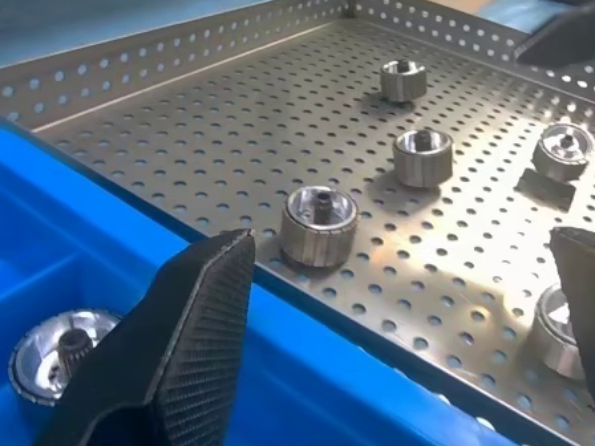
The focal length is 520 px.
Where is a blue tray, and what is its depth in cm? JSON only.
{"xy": [334, 436], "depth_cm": 13.4}
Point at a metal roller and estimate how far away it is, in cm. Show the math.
Location: (318, 217)
Edges: (309, 264), (328, 187)
Span in pixels = √((328 - 309)² + (264 - 187)²) = 79 px
Actual span ≈ 3.9 cm
Distance from the camera = focal length · actual span / span in pixels = 520 · 3.9 / 79 = 25.7 cm
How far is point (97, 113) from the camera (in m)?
0.318
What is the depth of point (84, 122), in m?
0.306
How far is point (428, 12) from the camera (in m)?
0.511
